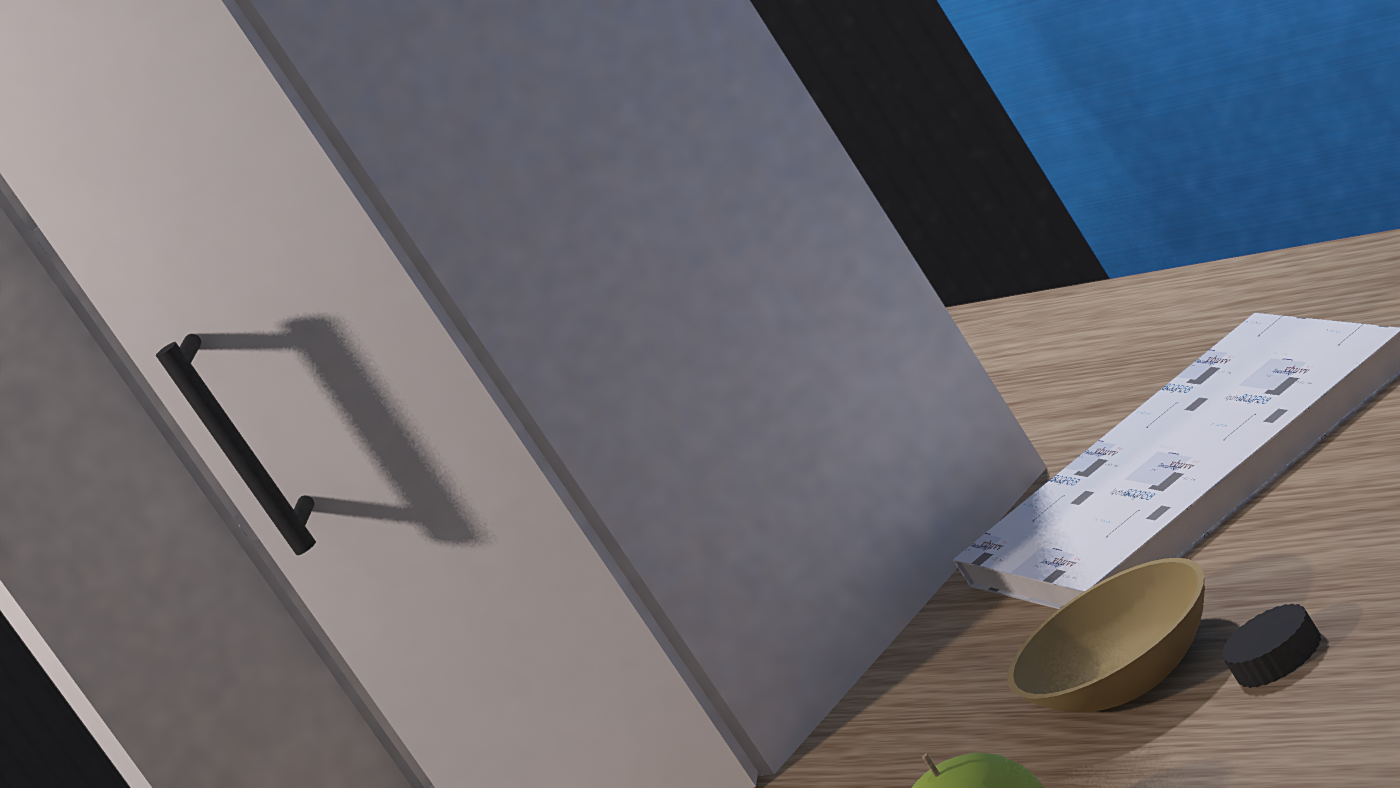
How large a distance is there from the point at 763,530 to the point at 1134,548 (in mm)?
183

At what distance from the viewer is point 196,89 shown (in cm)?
182.7

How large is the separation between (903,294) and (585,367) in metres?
0.20

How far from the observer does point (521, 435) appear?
6.171ft

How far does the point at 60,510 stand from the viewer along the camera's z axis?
6.646ft

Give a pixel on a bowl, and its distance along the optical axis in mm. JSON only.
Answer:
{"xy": [1112, 639], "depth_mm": 1835}

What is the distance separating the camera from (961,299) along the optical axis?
4868mm

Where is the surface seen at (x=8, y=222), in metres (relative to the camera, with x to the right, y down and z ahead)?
(-0.339, -0.084, 2.044)

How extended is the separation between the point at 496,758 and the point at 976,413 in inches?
11.93

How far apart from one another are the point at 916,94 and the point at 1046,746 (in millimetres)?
3018

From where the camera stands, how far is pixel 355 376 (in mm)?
1873

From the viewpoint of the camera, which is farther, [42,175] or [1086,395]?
[1086,395]

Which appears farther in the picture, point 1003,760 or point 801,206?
point 801,206

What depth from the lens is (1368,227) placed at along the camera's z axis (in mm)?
2415

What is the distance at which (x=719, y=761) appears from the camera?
6.332 ft

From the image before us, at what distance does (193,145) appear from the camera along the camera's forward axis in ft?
6.03

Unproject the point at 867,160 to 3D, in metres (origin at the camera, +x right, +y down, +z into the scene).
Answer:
(0.193, -0.269, 4.814)

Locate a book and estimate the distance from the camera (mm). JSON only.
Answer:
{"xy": [1186, 457], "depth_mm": 1940}

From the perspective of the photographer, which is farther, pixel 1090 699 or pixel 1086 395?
pixel 1086 395
